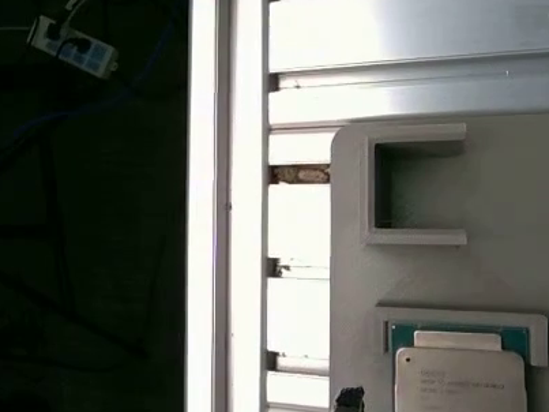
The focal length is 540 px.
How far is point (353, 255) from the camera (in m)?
0.199
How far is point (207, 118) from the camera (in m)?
0.218
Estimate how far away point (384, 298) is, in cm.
19.6
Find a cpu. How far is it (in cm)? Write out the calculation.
Pixel: (459, 403)
Edges: (393, 392), (527, 401)
Apparent span = sqrt((527 - 393)^2 + (401 - 392)^2) = 134 px
True span: about 4.4 cm
Distance = focal length * true span / apparent span = 540 * 4.4 / 134 = 17.7 cm
